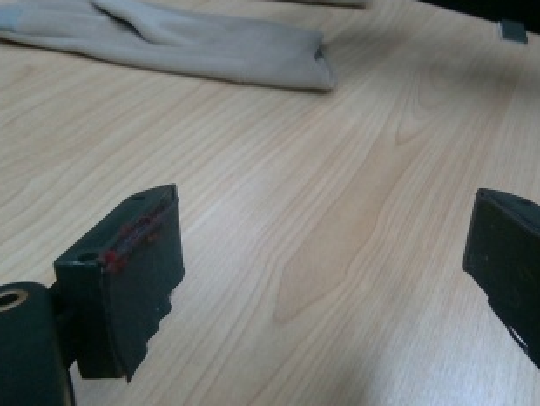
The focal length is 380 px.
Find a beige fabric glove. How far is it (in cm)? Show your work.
Location: (131, 33)
Endpoints: (13, 4), (330, 70)
Apparent size = sqrt((330 - 13)^2 + (70 - 4)^2) = 324 px
Actual size: about 22.5 cm
Distance = focal length * actual size / apparent size = 380 * 22.5 / 324 = 26.4 cm
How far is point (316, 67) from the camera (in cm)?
25.0
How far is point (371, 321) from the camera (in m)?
0.139
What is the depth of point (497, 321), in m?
0.143
